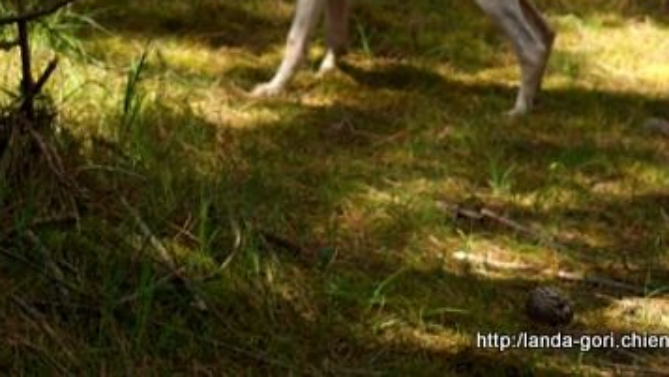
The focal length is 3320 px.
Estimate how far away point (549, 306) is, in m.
8.969
